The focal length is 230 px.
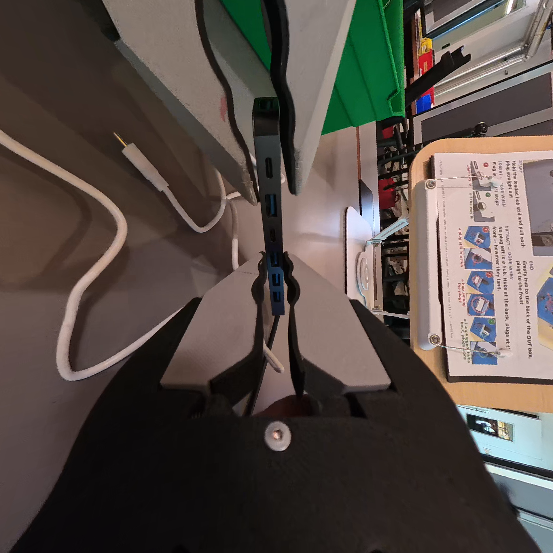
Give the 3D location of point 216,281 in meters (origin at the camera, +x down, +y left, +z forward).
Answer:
(0.004, 0.042, 0.164)

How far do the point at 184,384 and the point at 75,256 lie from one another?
0.082 m

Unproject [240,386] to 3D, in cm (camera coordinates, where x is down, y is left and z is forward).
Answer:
(3.3, 1.1, 7.0)

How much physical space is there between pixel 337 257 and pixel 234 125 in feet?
0.975

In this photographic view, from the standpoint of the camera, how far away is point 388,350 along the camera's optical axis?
74mm

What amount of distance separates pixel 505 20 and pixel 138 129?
314.51 inches

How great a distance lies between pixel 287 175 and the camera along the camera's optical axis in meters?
0.100

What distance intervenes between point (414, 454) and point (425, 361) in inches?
11.56

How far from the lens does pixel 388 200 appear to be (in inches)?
150.00

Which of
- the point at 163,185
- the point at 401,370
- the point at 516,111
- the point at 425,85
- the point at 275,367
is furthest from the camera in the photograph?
the point at 425,85

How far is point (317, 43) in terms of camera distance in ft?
0.220

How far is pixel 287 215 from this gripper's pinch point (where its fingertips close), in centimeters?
10.3

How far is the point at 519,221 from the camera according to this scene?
0.289 metres

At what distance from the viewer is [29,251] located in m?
0.090

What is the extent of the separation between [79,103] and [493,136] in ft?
2.843

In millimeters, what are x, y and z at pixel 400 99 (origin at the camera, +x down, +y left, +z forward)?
(-192, -134, 251)

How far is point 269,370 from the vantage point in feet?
0.683

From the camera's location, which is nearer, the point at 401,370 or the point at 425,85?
the point at 401,370

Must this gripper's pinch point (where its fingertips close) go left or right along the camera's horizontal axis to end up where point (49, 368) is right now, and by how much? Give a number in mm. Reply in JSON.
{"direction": "left", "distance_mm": 91}

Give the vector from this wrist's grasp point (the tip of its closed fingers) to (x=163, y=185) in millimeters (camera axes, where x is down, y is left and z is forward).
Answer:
(-35, 61, -26)

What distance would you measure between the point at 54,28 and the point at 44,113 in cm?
3.9

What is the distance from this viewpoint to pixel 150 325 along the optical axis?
12.6cm

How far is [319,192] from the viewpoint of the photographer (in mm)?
310

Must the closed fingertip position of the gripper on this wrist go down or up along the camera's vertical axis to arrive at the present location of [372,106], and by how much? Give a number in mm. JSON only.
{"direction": "up", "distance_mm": 161}

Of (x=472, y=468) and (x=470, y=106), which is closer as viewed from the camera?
(x=472, y=468)

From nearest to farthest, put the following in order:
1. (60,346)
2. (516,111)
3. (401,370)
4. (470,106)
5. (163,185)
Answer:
1. (401,370)
2. (60,346)
3. (163,185)
4. (516,111)
5. (470,106)

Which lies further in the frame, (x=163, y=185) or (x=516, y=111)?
(x=516, y=111)
